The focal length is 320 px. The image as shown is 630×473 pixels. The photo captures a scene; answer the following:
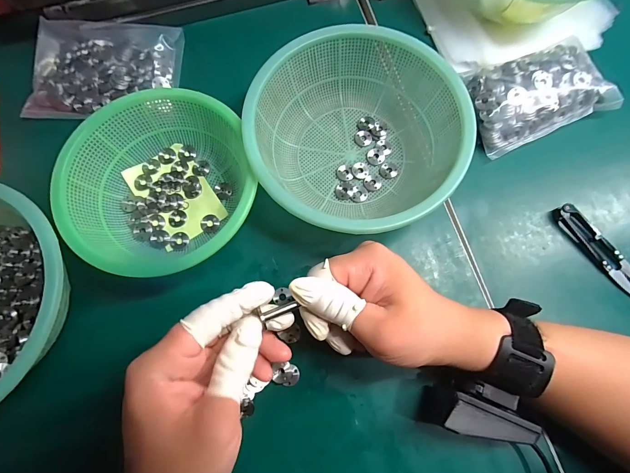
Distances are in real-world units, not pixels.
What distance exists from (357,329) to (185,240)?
0.610 feet

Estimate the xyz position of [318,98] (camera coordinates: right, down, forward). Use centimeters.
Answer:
(0.3, -14.3, 33.4)

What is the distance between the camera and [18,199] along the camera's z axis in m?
0.248

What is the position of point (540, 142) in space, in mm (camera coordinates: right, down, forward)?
(226, -94, 324)

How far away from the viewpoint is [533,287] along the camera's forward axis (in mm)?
297

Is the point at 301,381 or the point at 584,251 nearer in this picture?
the point at 301,381

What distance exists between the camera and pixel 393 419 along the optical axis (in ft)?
0.856

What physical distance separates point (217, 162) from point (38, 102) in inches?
8.02

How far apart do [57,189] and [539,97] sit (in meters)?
0.442

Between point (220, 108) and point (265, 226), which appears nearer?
point (220, 108)

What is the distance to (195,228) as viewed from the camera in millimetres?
302

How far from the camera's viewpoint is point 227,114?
0.910ft

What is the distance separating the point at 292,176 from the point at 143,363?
0.664 ft

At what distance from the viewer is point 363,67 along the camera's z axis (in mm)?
322

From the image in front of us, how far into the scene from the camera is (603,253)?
0.297m

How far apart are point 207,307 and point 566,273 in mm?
317

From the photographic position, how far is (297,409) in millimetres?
265

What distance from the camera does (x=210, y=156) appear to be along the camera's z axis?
12.75 inches

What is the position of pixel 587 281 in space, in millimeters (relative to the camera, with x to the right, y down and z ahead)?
(253, 42, 300)

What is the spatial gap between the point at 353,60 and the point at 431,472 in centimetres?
36.6

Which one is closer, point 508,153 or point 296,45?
point 296,45
